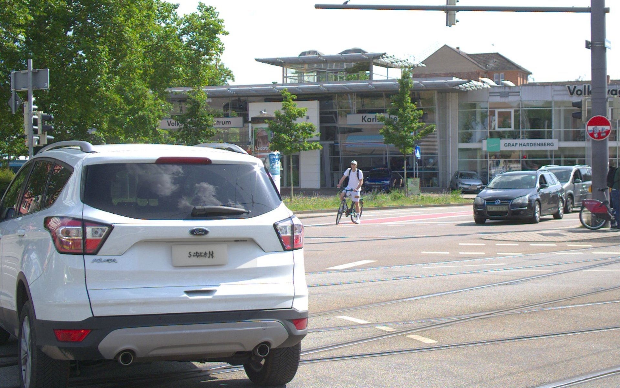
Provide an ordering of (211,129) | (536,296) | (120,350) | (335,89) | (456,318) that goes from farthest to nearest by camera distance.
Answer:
1. (335,89)
2. (211,129)
3. (536,296)
4. (456,318)
5. (120,350)

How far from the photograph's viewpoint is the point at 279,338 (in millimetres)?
6467

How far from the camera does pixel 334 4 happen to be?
31.1 m

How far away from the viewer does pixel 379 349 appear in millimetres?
9371

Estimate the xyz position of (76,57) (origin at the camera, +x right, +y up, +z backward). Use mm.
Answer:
(-10589, 6026, -50561)

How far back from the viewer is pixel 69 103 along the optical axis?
50340 mm

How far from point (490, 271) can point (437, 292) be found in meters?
3.03

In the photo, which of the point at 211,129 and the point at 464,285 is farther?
the point at 211,129

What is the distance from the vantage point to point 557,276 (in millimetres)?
15808

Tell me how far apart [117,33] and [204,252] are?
44836 mm

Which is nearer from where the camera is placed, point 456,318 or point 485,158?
point 456,318

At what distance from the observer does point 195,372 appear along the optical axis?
699 cm

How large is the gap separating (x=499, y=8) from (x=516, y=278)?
1468 cm

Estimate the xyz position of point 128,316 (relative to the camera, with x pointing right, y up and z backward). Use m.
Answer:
(-1.00, -0.70, -6.17)

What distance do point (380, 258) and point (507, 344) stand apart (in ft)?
30.7

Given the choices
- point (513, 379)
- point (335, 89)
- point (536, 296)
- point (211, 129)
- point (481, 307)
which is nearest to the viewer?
point (513, 379)

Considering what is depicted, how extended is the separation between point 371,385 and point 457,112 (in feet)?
232

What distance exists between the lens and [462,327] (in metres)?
10.6

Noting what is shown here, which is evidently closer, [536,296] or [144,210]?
[144,210]

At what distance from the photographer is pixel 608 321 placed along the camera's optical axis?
429 inches

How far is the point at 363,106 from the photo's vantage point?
77803 mm

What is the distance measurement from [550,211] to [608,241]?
7943mm

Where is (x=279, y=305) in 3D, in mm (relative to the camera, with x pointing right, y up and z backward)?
(-167, -672, -6481)
